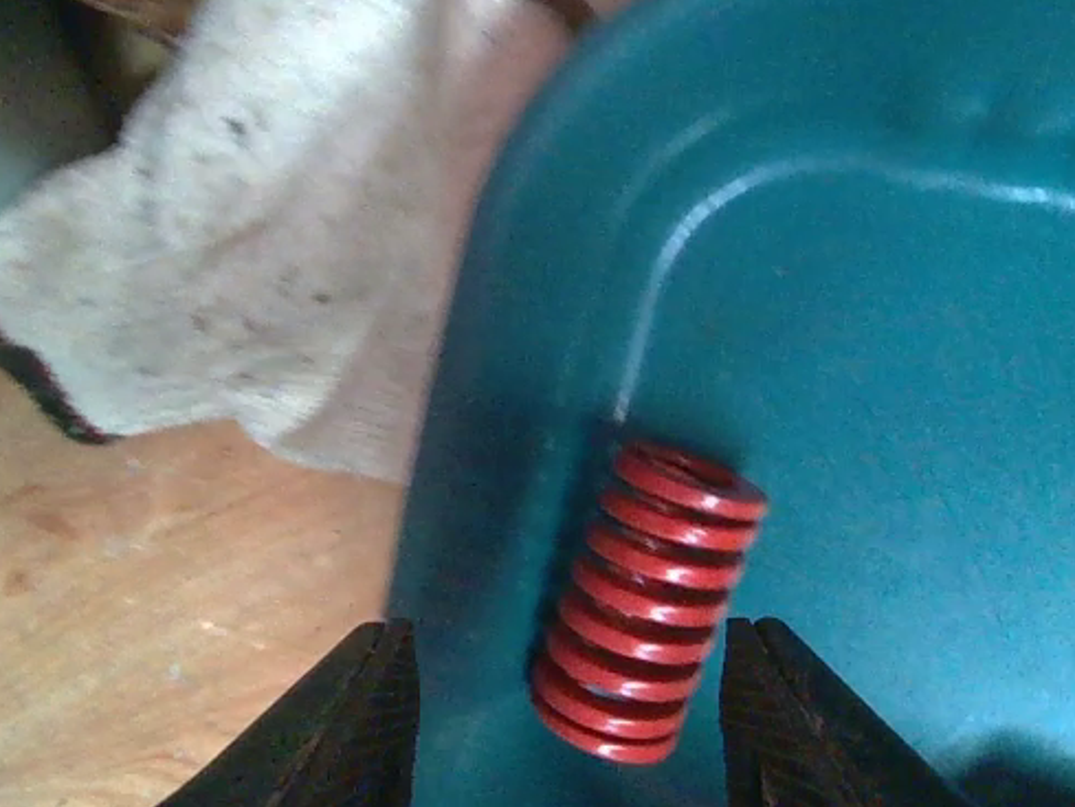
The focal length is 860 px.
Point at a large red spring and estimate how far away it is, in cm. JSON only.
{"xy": [658, 566], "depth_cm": 14.8}
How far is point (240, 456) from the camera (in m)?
0.21
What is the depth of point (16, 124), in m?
0.17
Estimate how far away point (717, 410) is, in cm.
17.2
